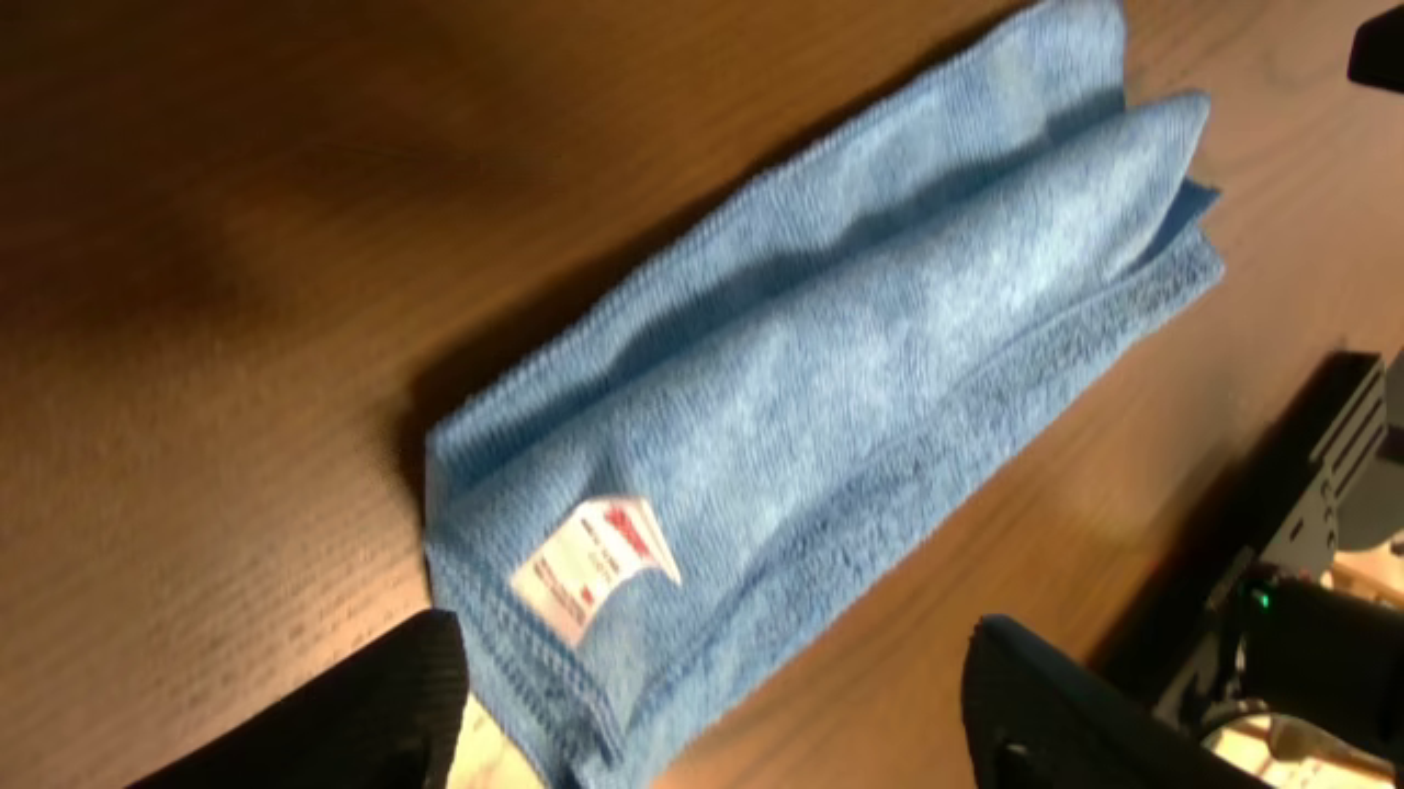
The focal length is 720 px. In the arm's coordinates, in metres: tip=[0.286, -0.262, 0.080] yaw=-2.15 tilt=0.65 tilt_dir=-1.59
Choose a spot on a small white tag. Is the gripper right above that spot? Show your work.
Small white tag: pixel (606, 544)
Going straight down, the gripper lands at: (547, 529)
Offset right in the picture ≈ 0.015 m
Offset up in the picture ≈ -0.006 m
Picture right, in the arm's axes = (cos(yaw), sin(yaw)) = (cos(-2.15), sin(-2.15)) = (-0.547, -0.837)
Picture up, in the arm's axes = (-sin(yaw), cos(yaw)) = (0.837, -0.547)
Move = offset right * picture right + offset up * picture up = 0.015 * (-0.547, -0.837) + (-0.006) * (0.837, -0.547) = (-0.013, -0.009) m
Target = tip + move = (0.286, -0.262) + (-0.013, -0.009) = (0.273, -0.271) m
Length of the move = sqrt((-0.013)^2 + (-0.009)^2) = 0.016 m
Lined up (within 0.02 m)? 0.016 < 0.02, so yes
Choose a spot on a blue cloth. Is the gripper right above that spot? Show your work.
Blue cloth: pixel (806, 380)
Going straight down, the gripper lands at: (547, 529)
Offset right in the picture ≈ 0.075 m
Offset up in the picture ≈ 0.025 m
Picture right, in the arm's axes = (cos(yaw), sin(yaw)) = (cos(-2.15), sin(-2.15)) = (-0.547, -0.837)
Picture up, in the arm's axes = (-sin(yaw), cos(yaw)) = (0.837, -0.547)
Move = offset right * picture right + offset up * picture up = 0.075 * (-0.547, -0.837) + 0.025 * (0.837, -0.547) = (-0.020, -0.076) m
Target = tip + move = (0.286, -0.262) + (-0.020, -0.076) = (0.266, -0.338) m
Length of the move = sqrt((-0.020)^2 + (-0.076)^2) = 0.079 m
Lined up (within 0.02 m)? 0.079 >= 0.02, so no
